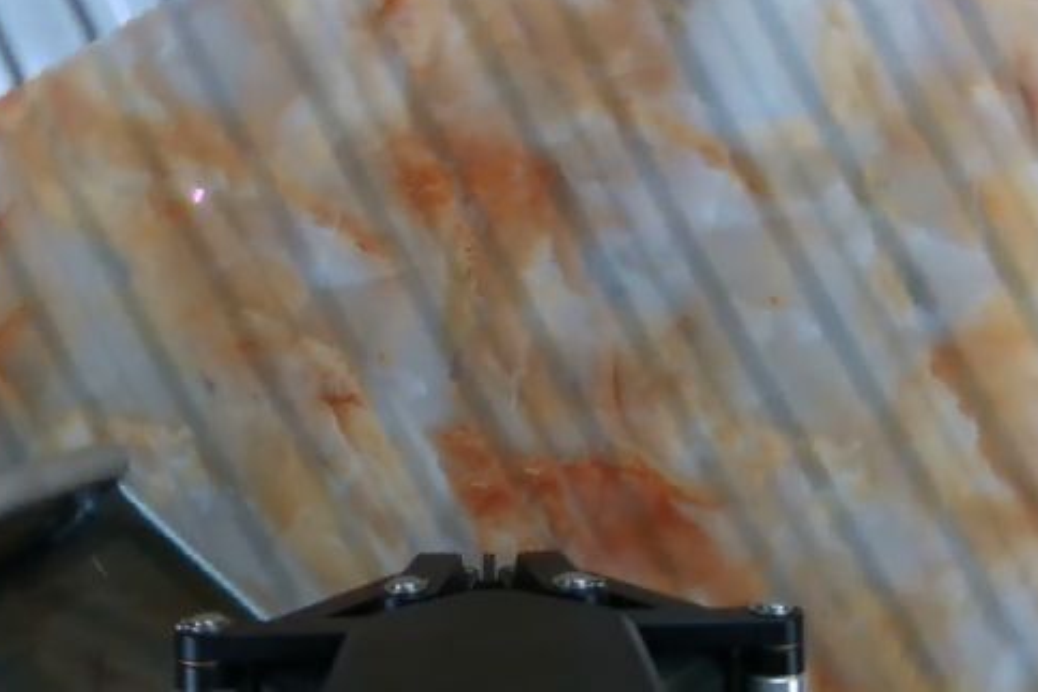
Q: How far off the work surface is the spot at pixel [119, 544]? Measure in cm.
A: 3.8 centimetres.
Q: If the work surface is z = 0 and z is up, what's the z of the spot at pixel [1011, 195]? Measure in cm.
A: 0.0 centimetres.
